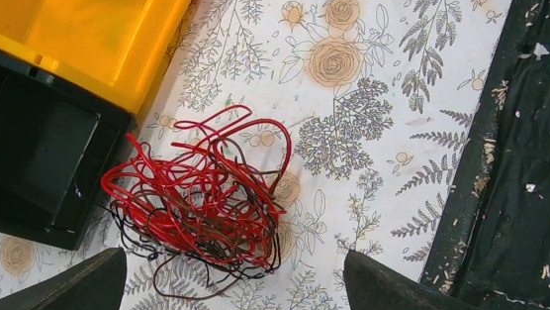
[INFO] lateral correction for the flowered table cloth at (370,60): Right.
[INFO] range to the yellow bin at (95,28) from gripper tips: 30.8 cm.
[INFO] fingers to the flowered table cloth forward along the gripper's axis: 19.6 cm.
